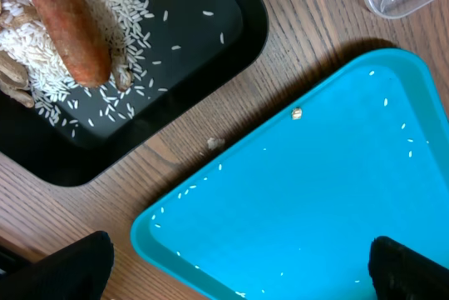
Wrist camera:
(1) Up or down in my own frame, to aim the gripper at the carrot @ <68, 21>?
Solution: In the gripper's own frame, pointing straight at the carrot @ <68, 21> requires the gripper to move up.
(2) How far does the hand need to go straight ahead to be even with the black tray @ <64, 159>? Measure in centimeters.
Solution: About 11.0 centimeters, forward only.
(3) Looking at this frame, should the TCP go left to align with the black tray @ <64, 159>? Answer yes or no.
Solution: Yes.
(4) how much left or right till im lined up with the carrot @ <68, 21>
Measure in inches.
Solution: From here, 3.8 inches to the left.
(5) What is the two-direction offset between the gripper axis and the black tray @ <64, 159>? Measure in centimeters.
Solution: It's 13.5 centimeters to the left and 2.4 centimeters down in the gripper's frame.
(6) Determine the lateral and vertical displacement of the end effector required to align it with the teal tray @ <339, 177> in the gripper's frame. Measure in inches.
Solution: The sideways and vertical offset from the gripper's axis to the teal tray @ <339, 177> is 3.8 inches to the right and 2.6 inches down.
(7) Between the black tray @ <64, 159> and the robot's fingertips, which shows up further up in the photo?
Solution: The black tray @ <64, 159> is further up in the photo.
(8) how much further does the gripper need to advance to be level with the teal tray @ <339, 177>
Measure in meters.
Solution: Looks like 0.154 meters.
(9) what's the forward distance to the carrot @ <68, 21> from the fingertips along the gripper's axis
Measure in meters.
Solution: Approximately 0.094 meters.
